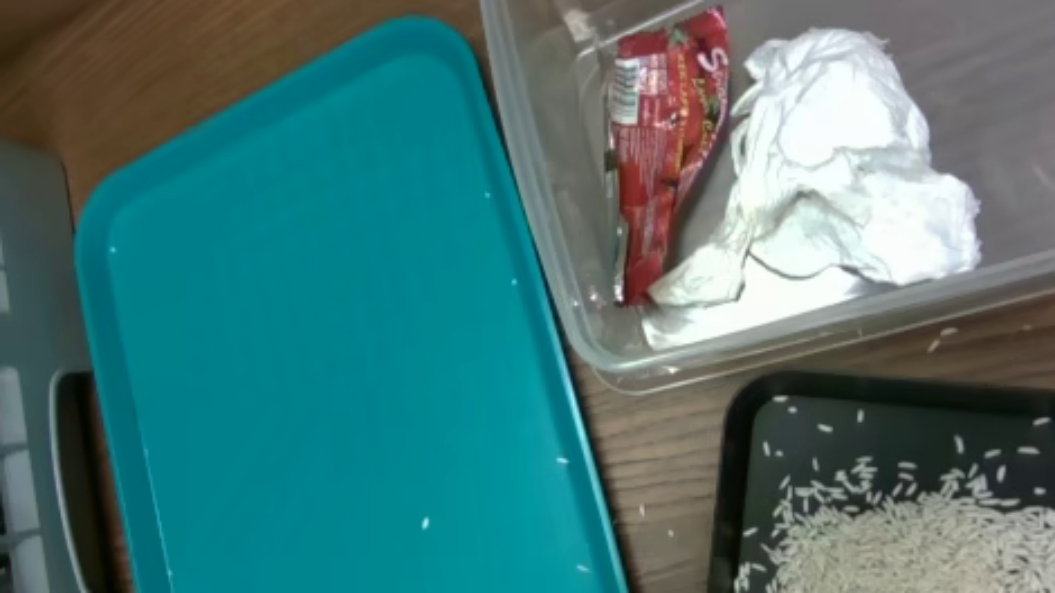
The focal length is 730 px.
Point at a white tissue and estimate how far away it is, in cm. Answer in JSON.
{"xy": [845, 203], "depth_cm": 29.4}
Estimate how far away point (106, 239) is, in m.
0.493
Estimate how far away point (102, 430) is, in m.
0.488
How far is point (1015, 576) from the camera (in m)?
0.288
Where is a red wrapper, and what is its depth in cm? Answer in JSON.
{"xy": [670, 64], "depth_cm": 33.1}
